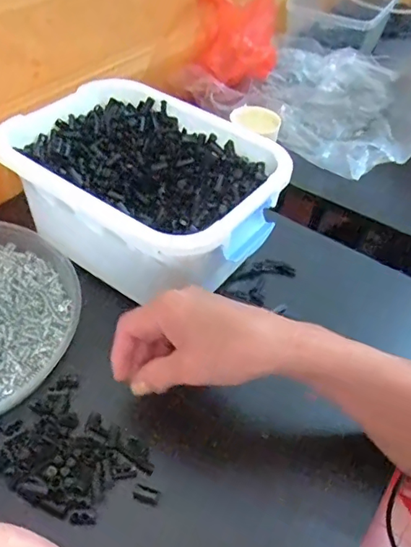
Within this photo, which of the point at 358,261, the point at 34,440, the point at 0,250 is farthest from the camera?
the point at 358,261

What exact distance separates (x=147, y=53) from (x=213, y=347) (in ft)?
1.616

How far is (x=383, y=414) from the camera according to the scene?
348 mm

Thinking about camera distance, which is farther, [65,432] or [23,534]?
[65,432]

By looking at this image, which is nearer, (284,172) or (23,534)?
(23,534)

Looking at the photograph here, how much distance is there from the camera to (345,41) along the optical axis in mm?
918

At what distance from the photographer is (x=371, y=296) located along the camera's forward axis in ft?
1.782

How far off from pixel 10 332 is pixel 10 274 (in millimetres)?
58

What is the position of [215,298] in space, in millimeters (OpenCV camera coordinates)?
(7, 19, 364)

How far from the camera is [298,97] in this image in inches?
30.80

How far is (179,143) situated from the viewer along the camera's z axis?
1.743 ft

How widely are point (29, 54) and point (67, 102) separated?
0.302 ft

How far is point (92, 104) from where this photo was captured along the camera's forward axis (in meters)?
0.555

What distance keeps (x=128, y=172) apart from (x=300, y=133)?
295mm

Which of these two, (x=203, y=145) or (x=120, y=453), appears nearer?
(x=120, y=453)

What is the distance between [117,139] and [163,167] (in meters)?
0.057

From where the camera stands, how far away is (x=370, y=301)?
54.2 cm

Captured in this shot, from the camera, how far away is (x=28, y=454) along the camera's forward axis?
363 mm

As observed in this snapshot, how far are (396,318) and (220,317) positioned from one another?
27.0 cm

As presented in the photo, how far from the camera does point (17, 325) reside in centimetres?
44.5

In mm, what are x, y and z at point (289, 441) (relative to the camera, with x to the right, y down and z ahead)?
(80, 160, 461)

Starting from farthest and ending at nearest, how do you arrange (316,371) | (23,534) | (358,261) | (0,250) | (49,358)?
(358,261), (0,250), (49,358), (316,371), (23,534)

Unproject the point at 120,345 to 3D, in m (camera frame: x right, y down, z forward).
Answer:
(-0.066, 0.056, 0.373)
